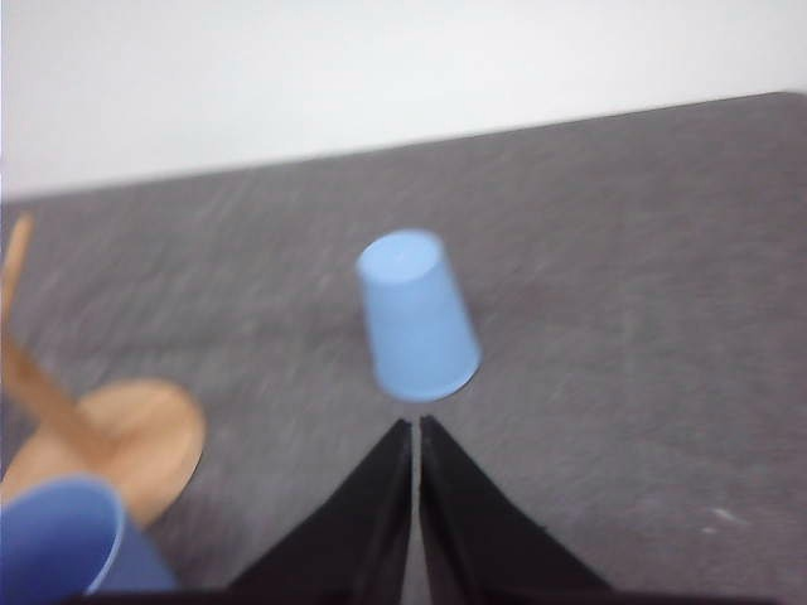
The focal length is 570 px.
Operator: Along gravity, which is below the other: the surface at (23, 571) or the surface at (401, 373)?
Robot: surface at (401, 373)
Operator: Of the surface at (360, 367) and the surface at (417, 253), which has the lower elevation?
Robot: surface at (360, 367)
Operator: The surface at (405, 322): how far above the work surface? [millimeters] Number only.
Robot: 72
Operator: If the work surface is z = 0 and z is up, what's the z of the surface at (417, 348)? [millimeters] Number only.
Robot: 49
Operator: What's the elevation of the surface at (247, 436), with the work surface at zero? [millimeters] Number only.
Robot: 0
